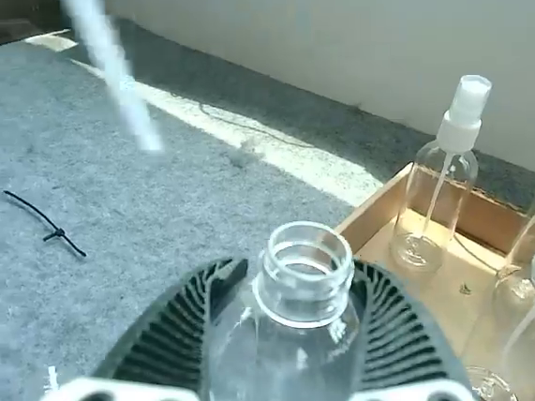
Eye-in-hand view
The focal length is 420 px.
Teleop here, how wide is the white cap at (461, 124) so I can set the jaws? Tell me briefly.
1.8 cm wide.
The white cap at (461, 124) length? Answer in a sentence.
I make the white cap at (461, 124) about 4.6 cm.
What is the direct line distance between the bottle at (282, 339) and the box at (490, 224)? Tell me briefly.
Roughly 27.3 cm in a straight line.
